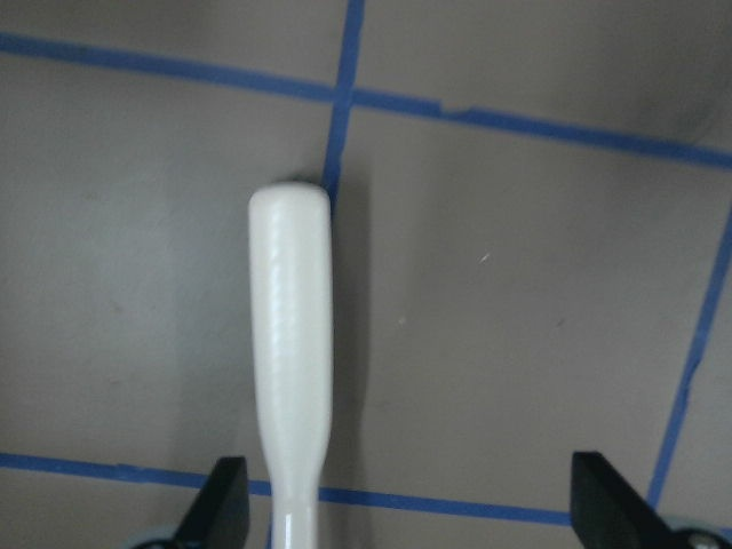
Operator: Quick one: depth of the spot at pixel (570, 249)? [cm]
Robot: 31.3 centimetres
Operator: depth of the spot at pixel (407, 239)
[cm]
Robot: 30.6 centimetres
Operator: Tell me the distance from the camera to the spot at pixel (528, 78). [cm]
Robot: 29.3 centimetres
Operator: Give me the direct distance from the spot at pixel (533, 301) to the spot at pixel (231, 468). [cm]
Robot: 22.8 centimetres
Operator: depth from camera for the spot at pixel (39, 436)
[cm]
Robot: 31.5 centimetres
Operator: Give the depth of the spot at pixel (533, 301) relative to the camera. [cm]
Robot: 31.8 centimetres
